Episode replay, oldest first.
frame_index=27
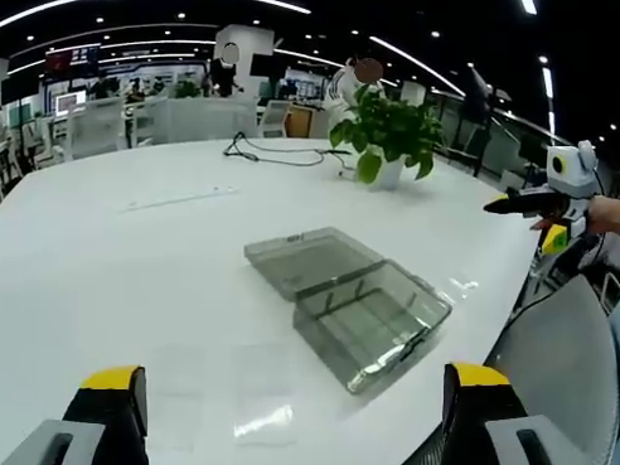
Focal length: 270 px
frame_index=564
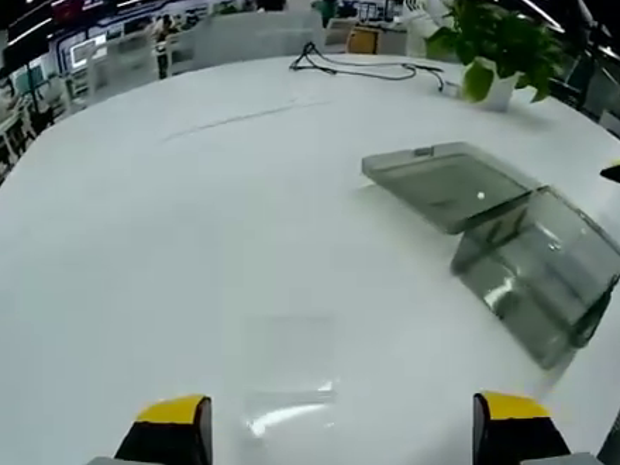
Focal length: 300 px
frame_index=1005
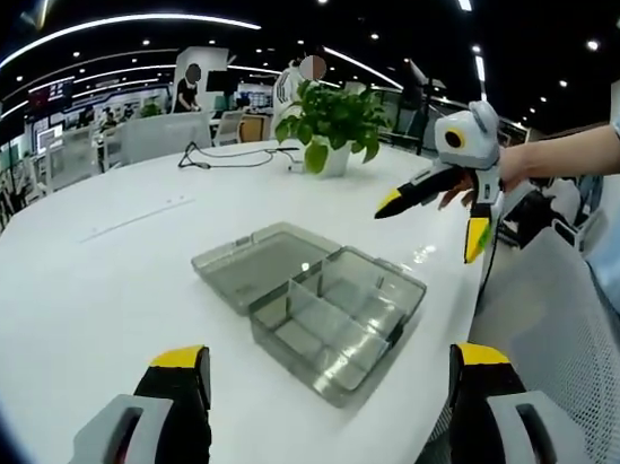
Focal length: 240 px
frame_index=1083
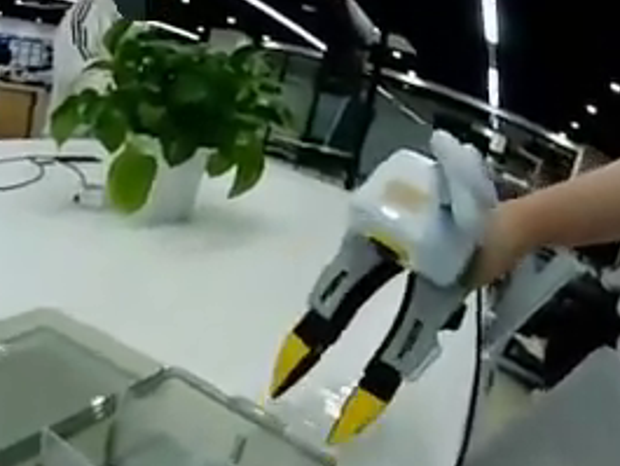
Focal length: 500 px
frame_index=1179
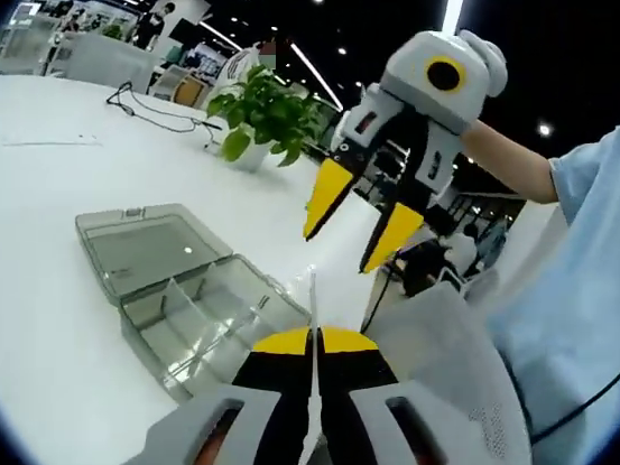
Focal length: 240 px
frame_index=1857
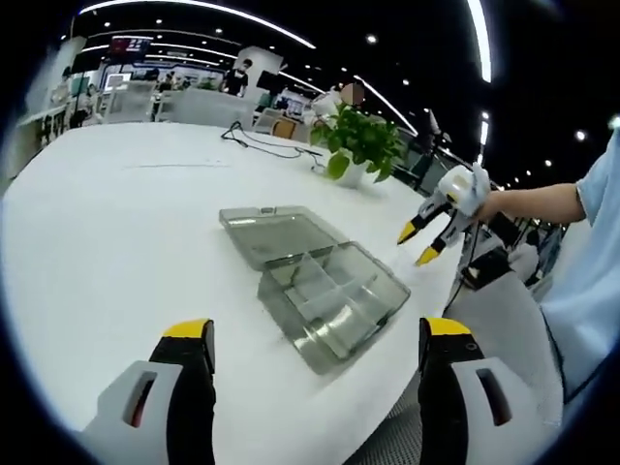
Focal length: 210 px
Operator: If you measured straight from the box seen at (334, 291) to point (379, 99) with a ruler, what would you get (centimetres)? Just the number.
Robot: 555.0
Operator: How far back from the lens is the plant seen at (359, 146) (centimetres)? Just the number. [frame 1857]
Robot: 63.2
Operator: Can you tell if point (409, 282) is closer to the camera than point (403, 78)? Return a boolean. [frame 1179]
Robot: False
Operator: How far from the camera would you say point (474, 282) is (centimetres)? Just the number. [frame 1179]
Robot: 204.3
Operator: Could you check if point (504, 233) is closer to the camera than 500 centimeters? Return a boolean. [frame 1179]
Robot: True
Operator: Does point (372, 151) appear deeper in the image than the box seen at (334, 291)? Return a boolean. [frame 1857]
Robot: True
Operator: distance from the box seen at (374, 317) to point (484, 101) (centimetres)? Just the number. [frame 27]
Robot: 228.0
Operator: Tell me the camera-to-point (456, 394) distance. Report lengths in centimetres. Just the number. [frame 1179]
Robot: 17.1
